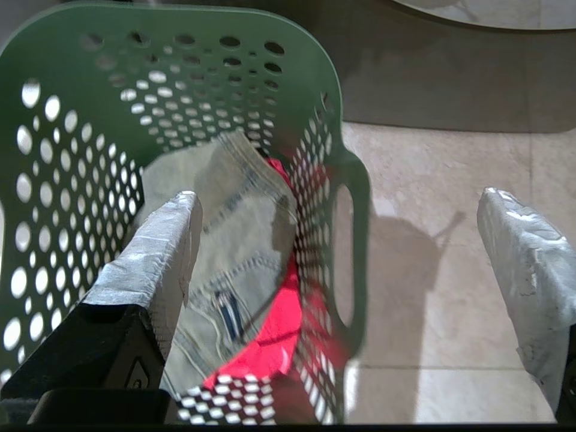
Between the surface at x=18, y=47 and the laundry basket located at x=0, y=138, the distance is 74 millimetres.
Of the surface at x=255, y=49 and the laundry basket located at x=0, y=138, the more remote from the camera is the surface at x=255, y=49.
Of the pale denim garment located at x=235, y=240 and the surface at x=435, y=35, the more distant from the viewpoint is the pale denim garment located at x=235, y=240.
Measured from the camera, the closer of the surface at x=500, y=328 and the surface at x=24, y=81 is the surface at x=24, y=81.
